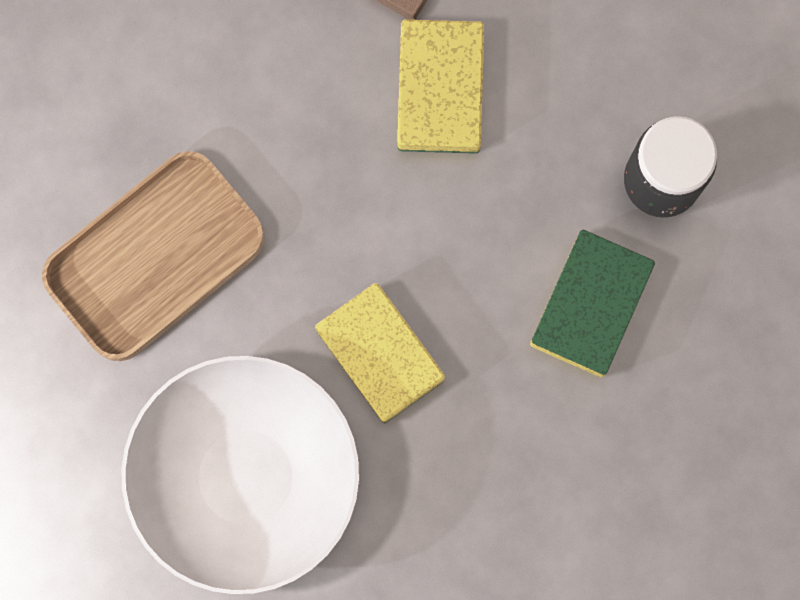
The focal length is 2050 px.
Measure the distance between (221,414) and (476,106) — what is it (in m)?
0.325

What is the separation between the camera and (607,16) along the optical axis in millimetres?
1705

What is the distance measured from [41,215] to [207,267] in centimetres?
14.5

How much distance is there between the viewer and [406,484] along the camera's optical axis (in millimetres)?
1655

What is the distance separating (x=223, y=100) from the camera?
1.698 m

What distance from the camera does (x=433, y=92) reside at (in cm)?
166.8

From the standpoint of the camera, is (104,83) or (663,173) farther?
(104,83)

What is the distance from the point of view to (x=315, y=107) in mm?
1697

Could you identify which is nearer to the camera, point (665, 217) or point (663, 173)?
point (663, 173)

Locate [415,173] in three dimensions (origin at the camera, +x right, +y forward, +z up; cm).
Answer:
(1.3, 168.9, 10.4)

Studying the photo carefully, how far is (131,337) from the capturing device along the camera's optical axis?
5.476ft

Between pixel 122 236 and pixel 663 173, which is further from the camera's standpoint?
pixel 122 236

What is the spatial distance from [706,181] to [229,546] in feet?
1.564

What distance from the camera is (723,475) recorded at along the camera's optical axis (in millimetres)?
1654

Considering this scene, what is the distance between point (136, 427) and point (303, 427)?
0.136 meters

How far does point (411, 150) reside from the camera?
5.532 feet

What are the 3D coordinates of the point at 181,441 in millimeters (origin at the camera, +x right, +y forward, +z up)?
(-176, 1650, -114)
